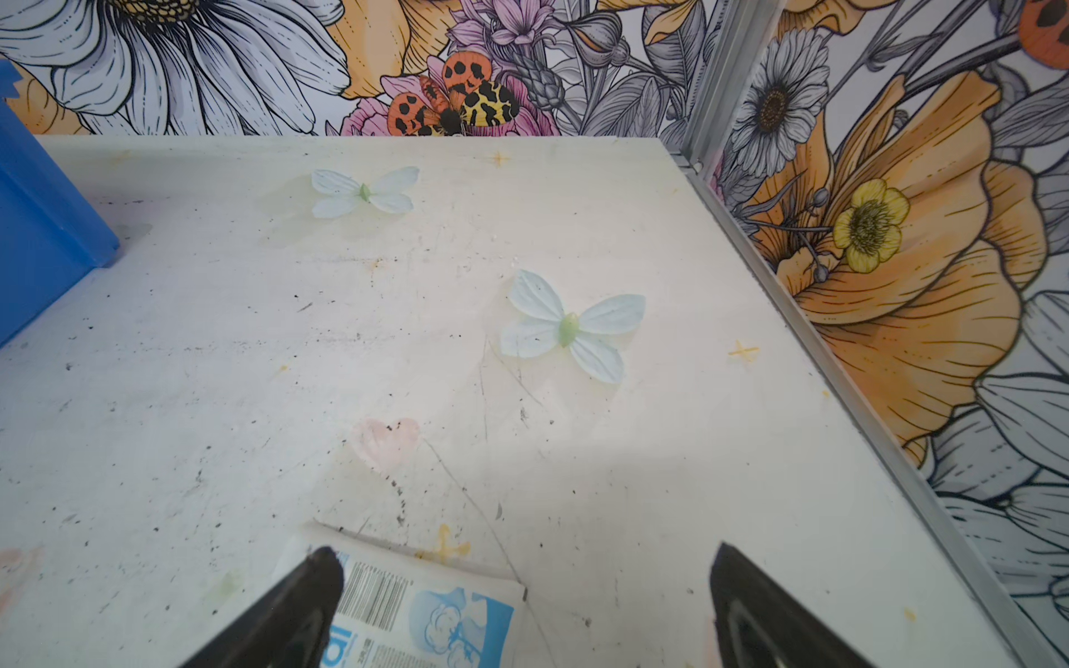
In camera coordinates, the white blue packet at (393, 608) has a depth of 0.16 meters.
